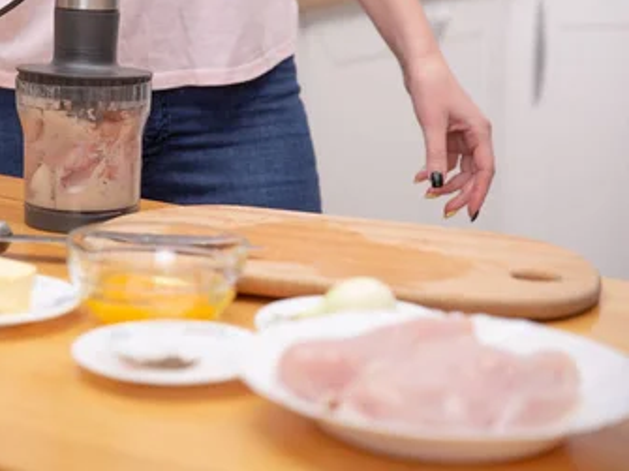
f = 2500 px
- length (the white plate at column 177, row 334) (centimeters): 12
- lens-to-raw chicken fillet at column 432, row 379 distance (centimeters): 155
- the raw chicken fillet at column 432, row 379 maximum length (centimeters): 19
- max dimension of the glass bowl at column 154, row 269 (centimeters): 12
